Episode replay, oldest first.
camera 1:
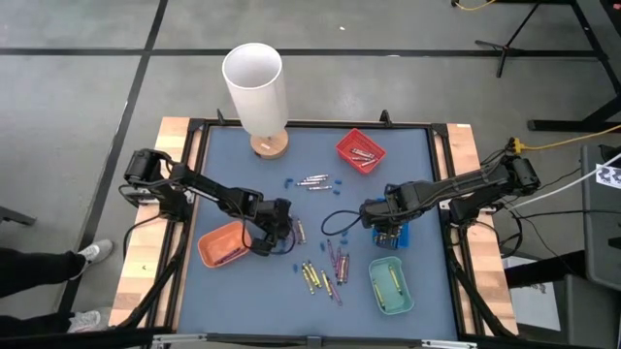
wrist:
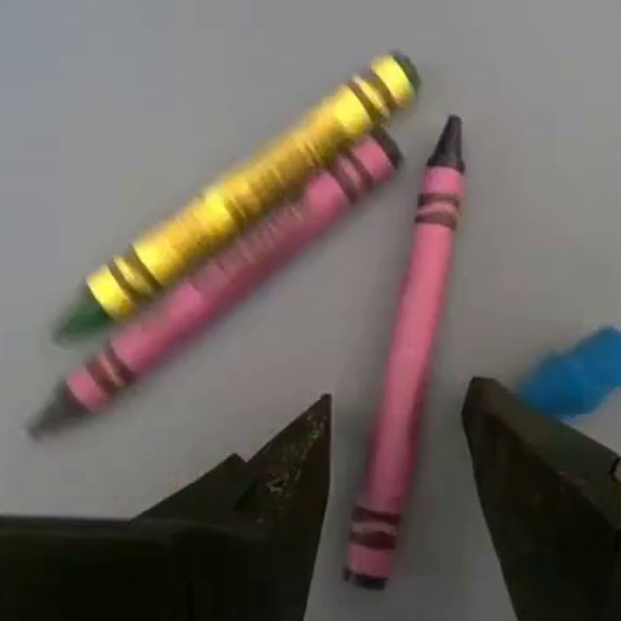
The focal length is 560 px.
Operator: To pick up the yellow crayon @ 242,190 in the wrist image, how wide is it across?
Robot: approx. 1.1 cm
